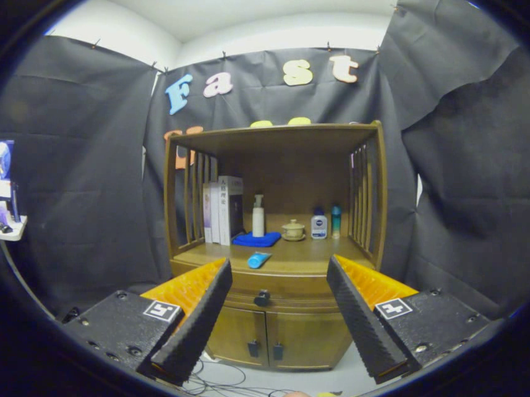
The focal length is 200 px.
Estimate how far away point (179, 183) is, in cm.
114.7
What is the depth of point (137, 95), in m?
1.057
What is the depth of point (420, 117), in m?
0.774
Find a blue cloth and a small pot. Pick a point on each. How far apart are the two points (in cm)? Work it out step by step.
Blue cloth: pixel (245, 240), depth ≈ 64.3 cm
Small pot: pixel (292, 229), depth ≈ 68.6 cm
Gap across the image ≈ 16.3 cm
Depth gap = 68.6 - 64.3 = 4.3 cm
Straight-line distance = √(gap across the image² + depth gap²) = √(16.3² + 4.3²) = 16.9 cm
